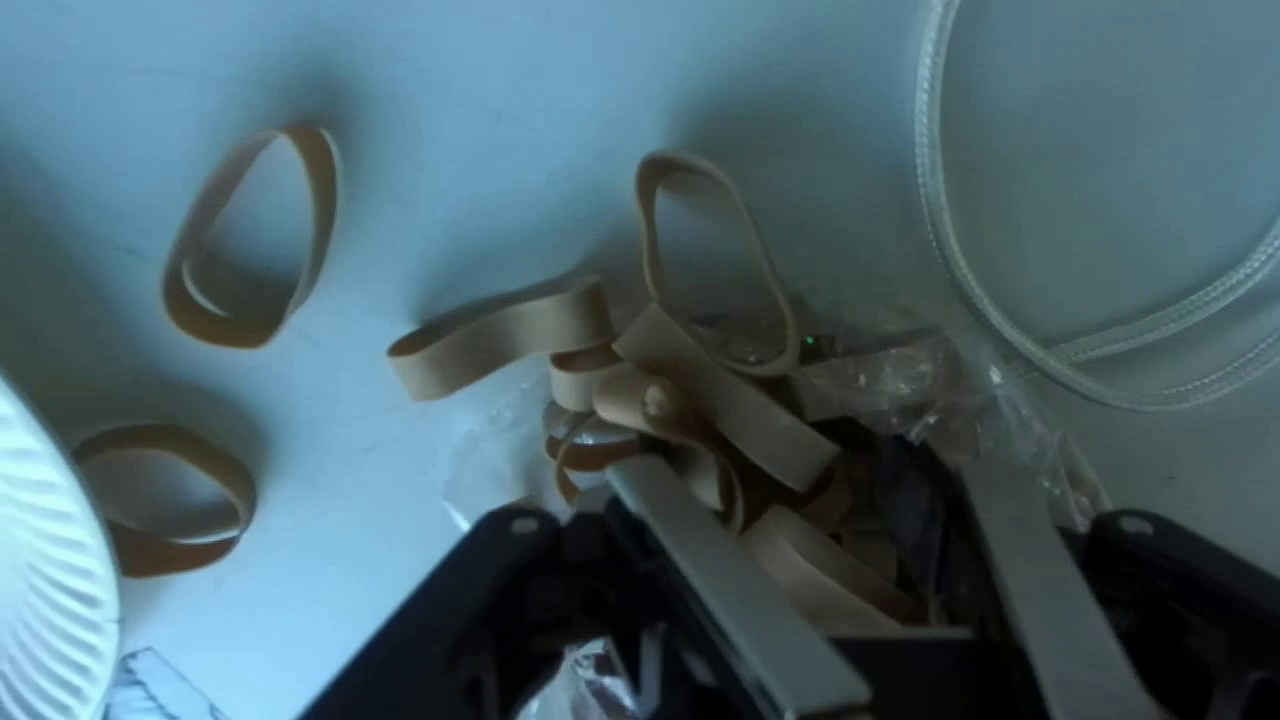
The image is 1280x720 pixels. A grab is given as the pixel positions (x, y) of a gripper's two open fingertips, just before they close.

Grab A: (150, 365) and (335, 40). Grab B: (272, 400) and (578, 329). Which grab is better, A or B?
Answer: A

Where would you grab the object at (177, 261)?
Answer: [[144, 166], [370, 294]]

